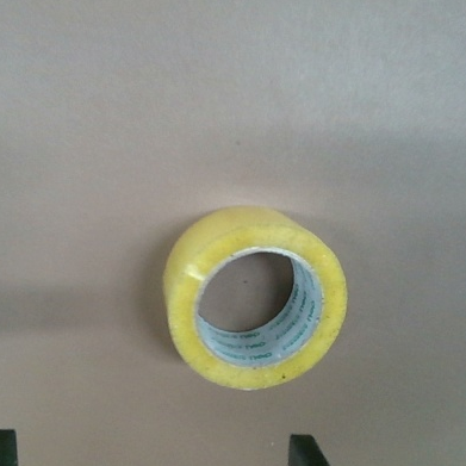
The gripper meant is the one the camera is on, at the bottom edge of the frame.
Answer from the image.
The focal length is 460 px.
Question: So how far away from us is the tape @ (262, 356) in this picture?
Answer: 0.305 m

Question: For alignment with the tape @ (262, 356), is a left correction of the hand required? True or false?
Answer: false

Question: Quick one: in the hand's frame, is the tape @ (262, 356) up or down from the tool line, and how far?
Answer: up by 0.002 m

